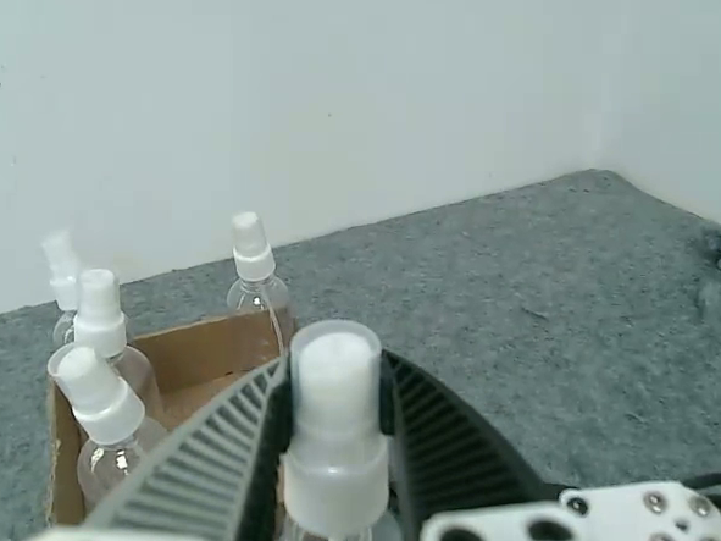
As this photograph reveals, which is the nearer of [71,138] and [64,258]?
[64,258]

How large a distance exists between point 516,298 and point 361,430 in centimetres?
42.2

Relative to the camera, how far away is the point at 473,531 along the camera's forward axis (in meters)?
0.071

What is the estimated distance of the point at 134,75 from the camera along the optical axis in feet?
1.432

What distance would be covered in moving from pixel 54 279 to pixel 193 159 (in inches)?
9.02

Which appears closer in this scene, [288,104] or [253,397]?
[253,397]

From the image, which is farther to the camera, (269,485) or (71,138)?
(71,138)

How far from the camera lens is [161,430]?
253 mm

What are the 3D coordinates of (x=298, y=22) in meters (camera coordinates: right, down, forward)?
(-0.055, -0.217, 0.484)

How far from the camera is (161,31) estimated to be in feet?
1.415

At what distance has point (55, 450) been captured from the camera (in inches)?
11.58

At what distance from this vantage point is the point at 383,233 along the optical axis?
2.034 feet

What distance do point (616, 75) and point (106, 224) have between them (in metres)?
0.666

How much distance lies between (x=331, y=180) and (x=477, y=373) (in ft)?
0.865

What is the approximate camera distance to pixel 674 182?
73.0cm

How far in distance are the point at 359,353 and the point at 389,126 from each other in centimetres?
50.3

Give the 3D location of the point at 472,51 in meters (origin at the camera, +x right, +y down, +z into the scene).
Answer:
(0.122, -0.238, 0.599)

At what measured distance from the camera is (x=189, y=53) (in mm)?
450

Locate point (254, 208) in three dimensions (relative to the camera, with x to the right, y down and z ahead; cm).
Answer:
(-10.6, -6.2, 55.0)

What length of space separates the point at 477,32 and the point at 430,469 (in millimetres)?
589

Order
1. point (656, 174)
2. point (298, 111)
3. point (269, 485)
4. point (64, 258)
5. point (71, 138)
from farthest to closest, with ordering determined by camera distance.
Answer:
point (656, 174) → point (298, 111) → point (71, 138) → point (64, 258) → point (269, 485)

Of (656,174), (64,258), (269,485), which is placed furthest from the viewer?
(656,174)

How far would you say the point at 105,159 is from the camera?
455 mm
